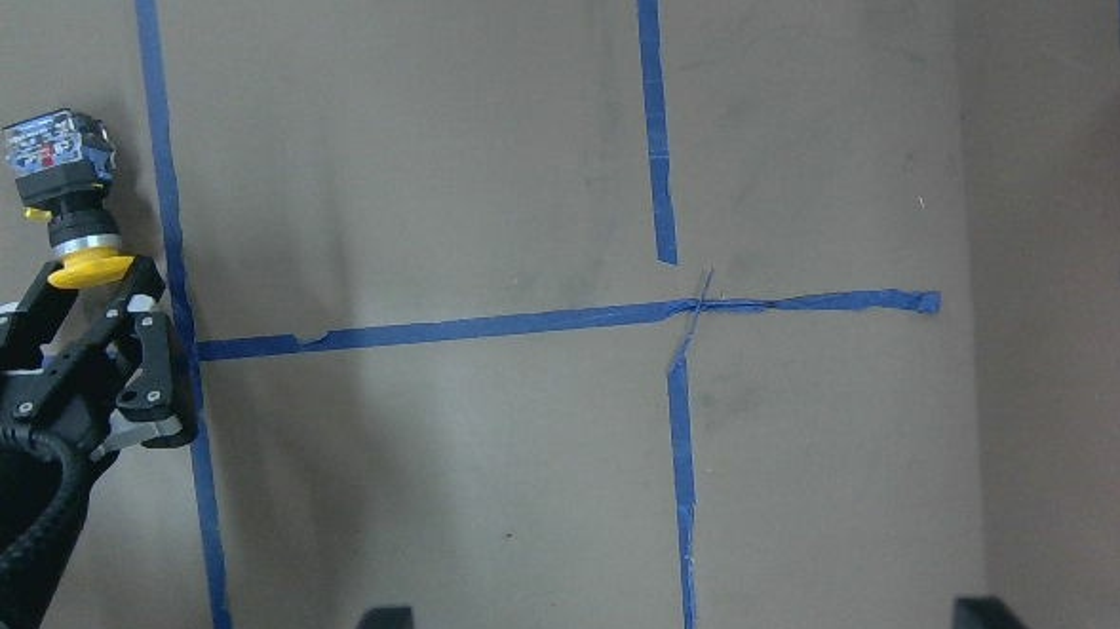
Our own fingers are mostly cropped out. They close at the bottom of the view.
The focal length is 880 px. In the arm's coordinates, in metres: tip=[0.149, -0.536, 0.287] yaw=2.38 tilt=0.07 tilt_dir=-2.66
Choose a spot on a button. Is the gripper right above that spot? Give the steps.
Button: at (57, 179)
Spot straight below the gripper: (628, 400)
Gap right in the picture ≈ -0.260 m
Gap up in the picture ≈ 0.113 m
Picture right, in the arm's axes = (cos(yaw), sin(yaw)) = (cos(2.38), sin(2.38)) = (-0.724, 0.690)
Picture up, in the arm's axes = (-sin(yaw), cos(yaw)) = (-0.690, -0.724)
Move = gap right × picture right + gap up × picture up = -0.260 × (-0.724, 0.690) + 0.113 × (-0.690, -0.724) = (0.110, -0.261) m
Target = tip + move = (0.149, -0.536) + (0.110, -0.261) = (0.259, -0.797) m
Distance to move = √(0.110² + (-0.261)²) = 0.283 m
Lined up (within 0.02 m)? 0.283 ≥ 0.02, so no
